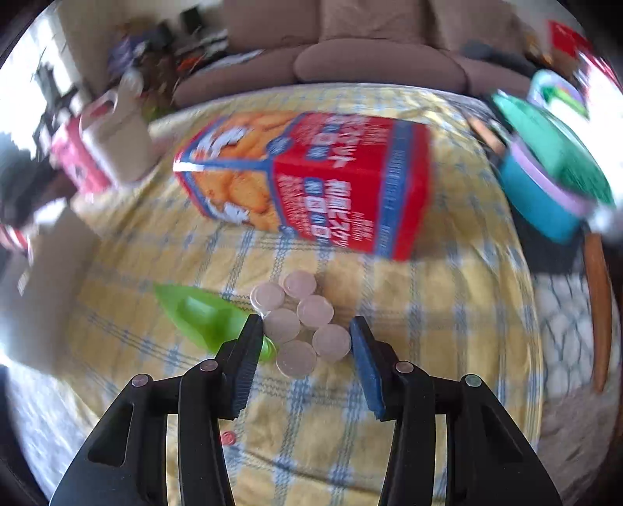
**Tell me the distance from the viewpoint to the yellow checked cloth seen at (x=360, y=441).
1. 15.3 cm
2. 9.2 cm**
2

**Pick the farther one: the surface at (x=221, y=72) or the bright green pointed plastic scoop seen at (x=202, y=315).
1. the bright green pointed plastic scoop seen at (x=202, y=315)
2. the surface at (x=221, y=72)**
2

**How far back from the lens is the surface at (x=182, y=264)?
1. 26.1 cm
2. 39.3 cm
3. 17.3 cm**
3

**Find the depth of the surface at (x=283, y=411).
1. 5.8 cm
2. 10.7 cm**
2

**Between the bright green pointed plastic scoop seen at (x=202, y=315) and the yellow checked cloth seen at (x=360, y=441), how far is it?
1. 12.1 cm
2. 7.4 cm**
1

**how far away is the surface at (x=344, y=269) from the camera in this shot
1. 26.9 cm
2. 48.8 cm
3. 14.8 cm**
3

